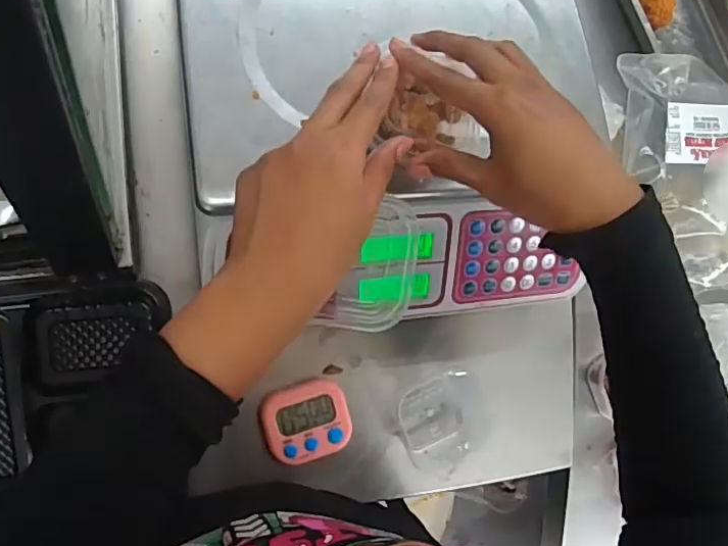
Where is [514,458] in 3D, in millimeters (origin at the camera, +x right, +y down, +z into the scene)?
(145, 168, 557)

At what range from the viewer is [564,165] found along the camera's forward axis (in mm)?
312

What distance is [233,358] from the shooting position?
30.4cm

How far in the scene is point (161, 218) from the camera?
1.900 feet

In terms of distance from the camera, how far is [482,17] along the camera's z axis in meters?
0.453

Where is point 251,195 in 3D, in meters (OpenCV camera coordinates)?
(-0.060, -0.042, 0.334)

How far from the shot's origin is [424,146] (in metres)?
0.385

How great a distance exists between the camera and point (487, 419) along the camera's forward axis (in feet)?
1.805

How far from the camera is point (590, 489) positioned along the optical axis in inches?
22.94

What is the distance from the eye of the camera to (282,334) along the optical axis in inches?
12.44

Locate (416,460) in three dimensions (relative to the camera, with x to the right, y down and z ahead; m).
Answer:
(0.049, 0.159, 0.526)

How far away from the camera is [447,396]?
539 millimetres
